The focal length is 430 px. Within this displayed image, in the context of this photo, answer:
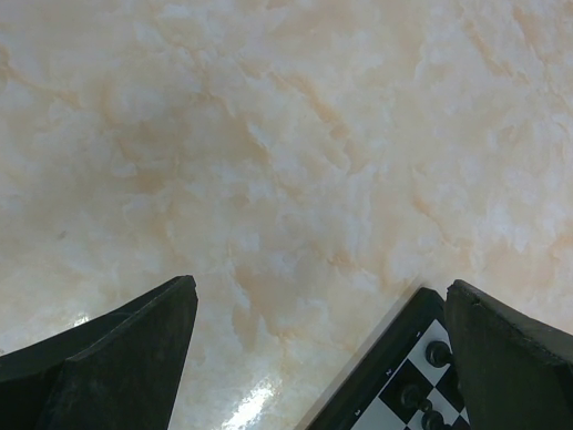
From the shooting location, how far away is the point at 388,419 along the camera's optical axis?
0.872 feet

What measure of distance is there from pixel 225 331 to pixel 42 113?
147 mm

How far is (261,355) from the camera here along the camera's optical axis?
25.6 centimetres

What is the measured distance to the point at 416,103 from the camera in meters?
0.300

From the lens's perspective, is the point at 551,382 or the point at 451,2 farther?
the point at 451,2

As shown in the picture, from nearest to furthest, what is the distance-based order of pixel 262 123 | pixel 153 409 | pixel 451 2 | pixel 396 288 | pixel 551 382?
pixel 551 382 → pixel 153 409 → pixel 262 123 → pixel 396 288 → pixel 451 2

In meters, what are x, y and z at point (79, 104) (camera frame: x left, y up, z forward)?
(0.105, 0.056, 0.228)

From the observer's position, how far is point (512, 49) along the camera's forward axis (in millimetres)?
334

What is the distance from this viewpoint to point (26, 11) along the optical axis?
22.2cm

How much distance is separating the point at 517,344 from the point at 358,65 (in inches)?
9.16

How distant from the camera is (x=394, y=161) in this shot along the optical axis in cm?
29.2

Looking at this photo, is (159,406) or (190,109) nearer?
(159,406)

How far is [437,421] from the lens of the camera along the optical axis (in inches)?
10.75

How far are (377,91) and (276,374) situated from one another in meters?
0.193

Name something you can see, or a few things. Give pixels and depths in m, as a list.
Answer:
- table (288,135): 0.267 m

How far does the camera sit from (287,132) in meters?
0.267

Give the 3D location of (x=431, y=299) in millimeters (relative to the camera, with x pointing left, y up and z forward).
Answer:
(-98, -57, 283)

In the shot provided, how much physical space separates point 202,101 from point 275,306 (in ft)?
0.413
